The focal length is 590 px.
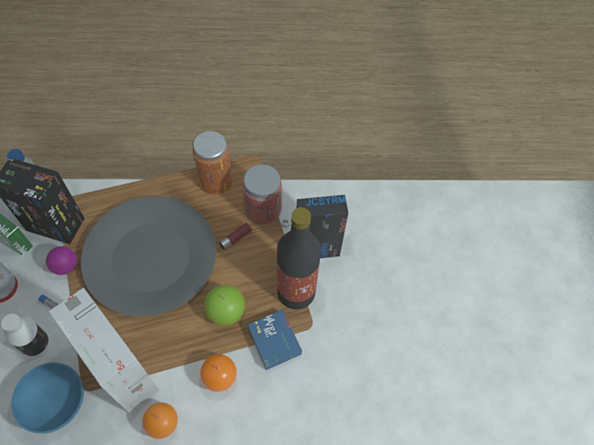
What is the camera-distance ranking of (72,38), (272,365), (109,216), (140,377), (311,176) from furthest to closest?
(72,38)
(311,176)
(109,216)
(272,365)
(140,377)

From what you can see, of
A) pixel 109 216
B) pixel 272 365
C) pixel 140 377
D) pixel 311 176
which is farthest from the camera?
pixel 311 176

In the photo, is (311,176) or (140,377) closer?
(140,377)

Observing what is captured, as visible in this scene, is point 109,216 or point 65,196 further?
point 109,216

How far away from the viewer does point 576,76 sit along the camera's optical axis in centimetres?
252.6

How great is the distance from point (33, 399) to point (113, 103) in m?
1.57

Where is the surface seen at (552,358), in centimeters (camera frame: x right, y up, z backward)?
(48.4, -25.8, -112.5)

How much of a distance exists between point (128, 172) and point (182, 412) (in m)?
1.35

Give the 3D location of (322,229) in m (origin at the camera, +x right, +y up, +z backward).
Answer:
(0.048, -0.013, -1.107)

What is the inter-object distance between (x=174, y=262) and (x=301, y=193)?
0.31 metres

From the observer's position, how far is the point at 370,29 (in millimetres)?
2632

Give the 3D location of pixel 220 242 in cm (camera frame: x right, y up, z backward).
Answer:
(-15.6, -4.1, -120.8)

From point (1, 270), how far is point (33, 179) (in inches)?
7.11

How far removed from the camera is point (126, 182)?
4.245 ft

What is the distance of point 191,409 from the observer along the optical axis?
106.4 cm

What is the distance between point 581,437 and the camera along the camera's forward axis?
3.464 ft

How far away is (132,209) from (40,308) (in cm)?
26.3

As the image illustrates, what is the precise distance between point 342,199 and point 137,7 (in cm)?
200.1

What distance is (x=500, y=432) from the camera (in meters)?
1.06

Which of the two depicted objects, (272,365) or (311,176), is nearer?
(272,365)

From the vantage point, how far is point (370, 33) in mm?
2620

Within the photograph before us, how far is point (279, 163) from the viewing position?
226.7 cm

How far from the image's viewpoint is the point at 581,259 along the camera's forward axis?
123.0 cm
